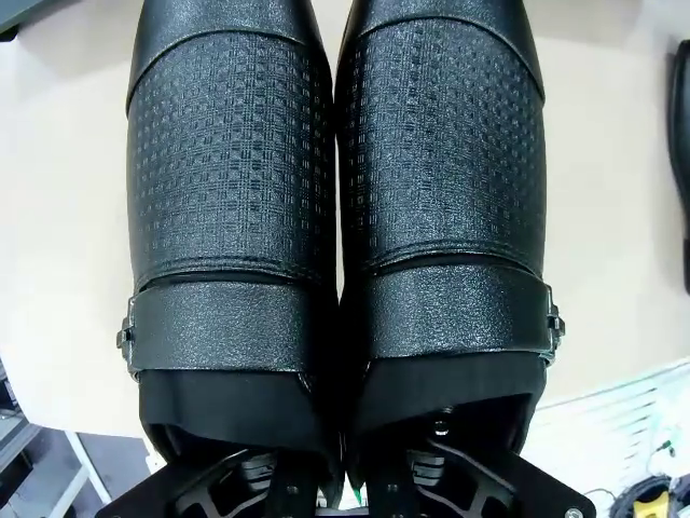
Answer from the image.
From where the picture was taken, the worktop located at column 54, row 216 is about 10.5 inches away.
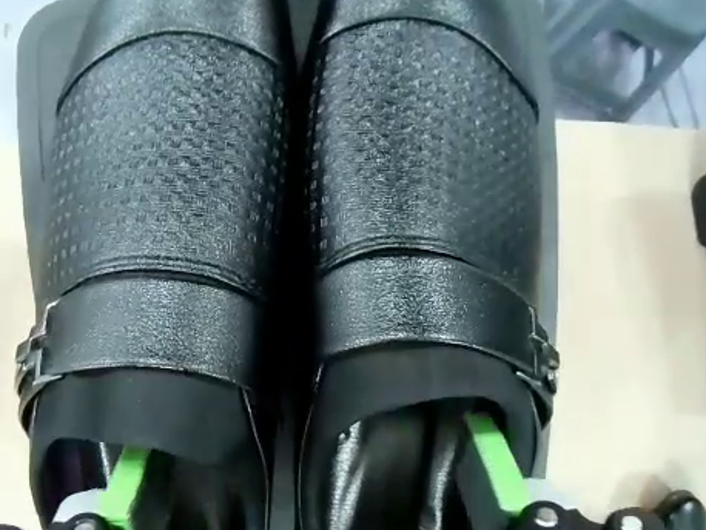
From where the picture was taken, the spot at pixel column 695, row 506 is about 10.9 inches away.
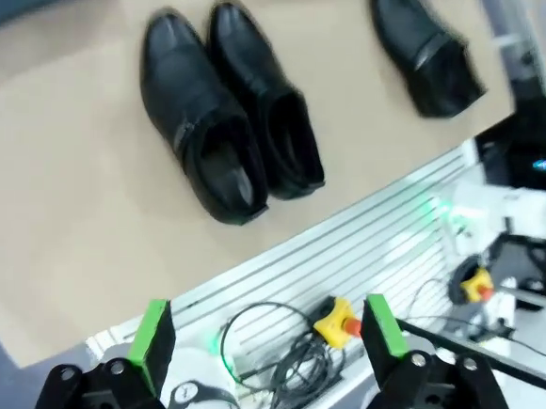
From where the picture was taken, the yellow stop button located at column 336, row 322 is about 24.3 inches away.
